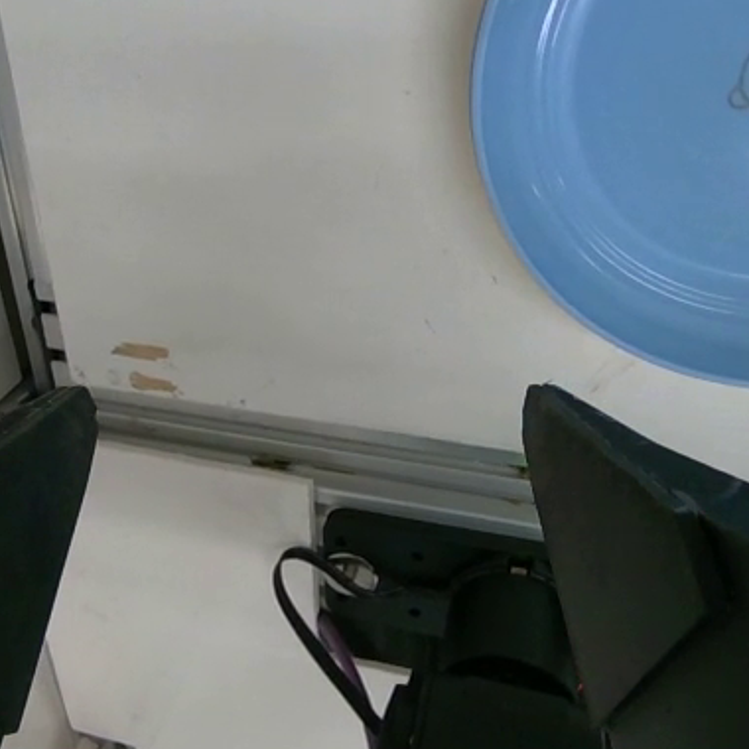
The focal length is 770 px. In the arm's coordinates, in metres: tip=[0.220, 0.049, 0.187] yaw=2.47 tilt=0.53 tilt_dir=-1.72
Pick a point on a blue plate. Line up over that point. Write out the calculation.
Blue plate: at (714, 73)
Spot straight below the gripper: (443, 175)
Error right in the image ≈ 0.088 m
Error up in the image ≈ 0.043 m
Image right, in the arm's axes = (cos(yaw), sin(yaw)) = (cos(2.47), sin(2.47)) = (-0.783, 0.622)
Image up, in the arm's axes = (-sin(yaw), cos(yaw)) = (-0.622, -0.783)
Move = error right × image right + error up × image up = 0.088 × (-0.783, 0.622) + 0.043 × (-0.622, -0.783) = (-0.096, 0.021) m
New position = tip + move = (0.220, 0.049) + (-0.096, 0.021) = (0.124, 0.070) m
Distance to move = √((-0.096)² + 0.021²) = 0.098 m
Lined up to begin with (within 0.02 m)? 0.098 ≥ 0.02, so no
